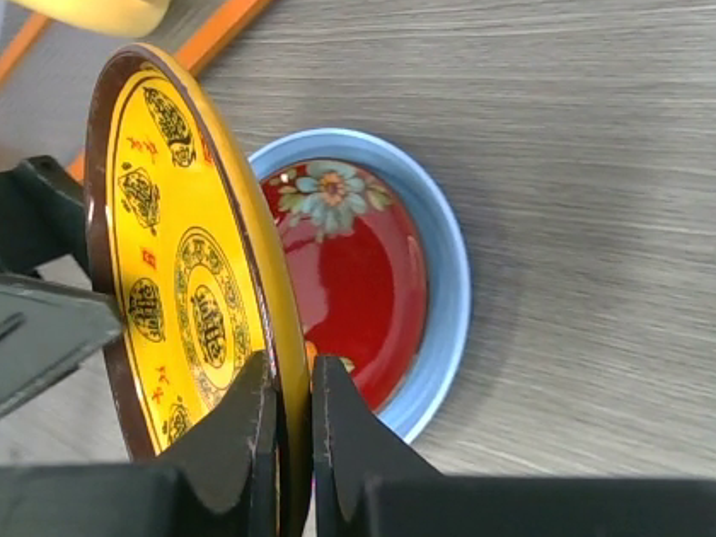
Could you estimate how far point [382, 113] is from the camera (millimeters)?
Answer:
About 385 mm from the camera.
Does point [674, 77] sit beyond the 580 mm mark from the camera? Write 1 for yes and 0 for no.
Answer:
0
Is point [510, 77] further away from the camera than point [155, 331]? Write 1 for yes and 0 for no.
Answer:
1
